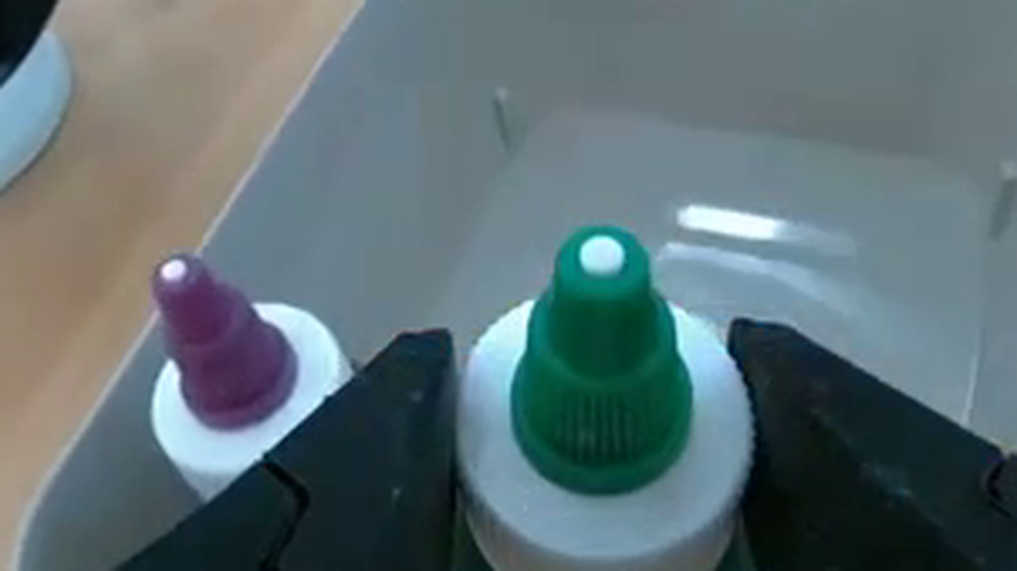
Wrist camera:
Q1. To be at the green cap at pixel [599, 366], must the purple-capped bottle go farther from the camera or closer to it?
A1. closer

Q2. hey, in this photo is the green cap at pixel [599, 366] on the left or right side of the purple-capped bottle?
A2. right

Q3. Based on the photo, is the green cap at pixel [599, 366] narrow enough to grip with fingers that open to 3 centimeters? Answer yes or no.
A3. yes

